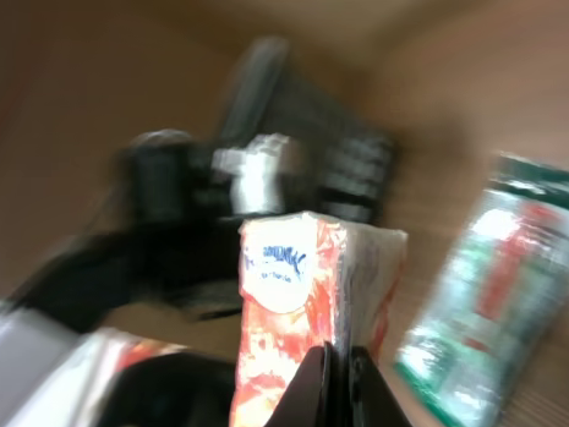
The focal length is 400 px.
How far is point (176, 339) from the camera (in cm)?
88.6
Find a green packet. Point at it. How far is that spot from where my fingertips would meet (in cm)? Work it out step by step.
Where the fingertips would meet: pixel (339, 365), depth ≈ 9.5 cm
Green packet: pixel (530, 237), depth ≈ 40.1 cm
Ahead = object depth - fingertip depth = 40.1 - 9.5 = 30.6 cm
Right of the fingertips ≈ 19.4 cm
Down from the fingertips ≈ -1.6 cm
Total distance = √(ahead² + right² + down²) = √(30.6² + 19.4² + (-1.6)²) = 36.3 cm
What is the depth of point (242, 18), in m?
0.855
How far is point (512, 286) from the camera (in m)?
0.387
